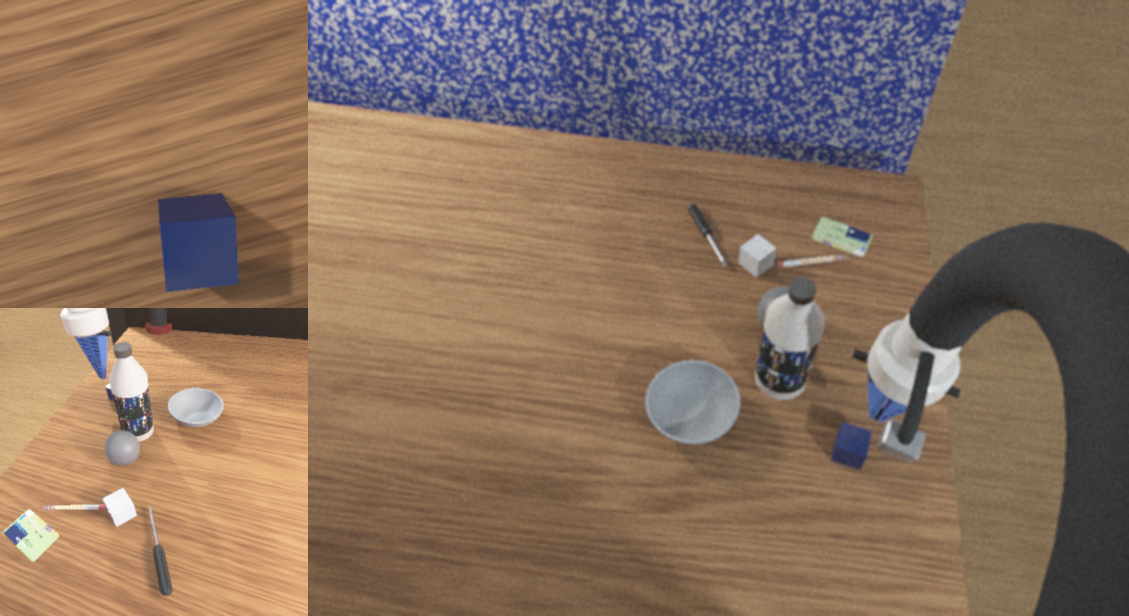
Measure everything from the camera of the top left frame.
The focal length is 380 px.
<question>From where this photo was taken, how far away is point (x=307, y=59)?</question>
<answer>~20.2 cm</answer>
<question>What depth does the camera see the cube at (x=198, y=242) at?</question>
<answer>~18.4 cm</answer>
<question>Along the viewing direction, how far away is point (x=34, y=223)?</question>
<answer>~22.0 cm</answer>
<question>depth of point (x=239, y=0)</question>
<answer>~19.6 cm</answer>
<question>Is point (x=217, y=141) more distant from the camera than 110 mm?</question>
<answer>Yes</answer>
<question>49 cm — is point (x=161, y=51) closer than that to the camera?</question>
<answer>Yes</answer>
